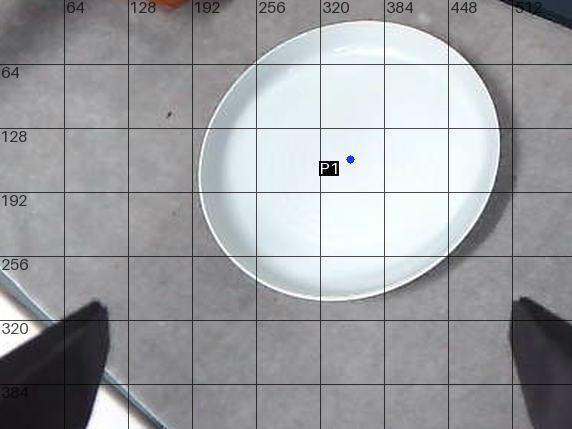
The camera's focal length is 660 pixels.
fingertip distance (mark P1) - 29.2 centimetres.
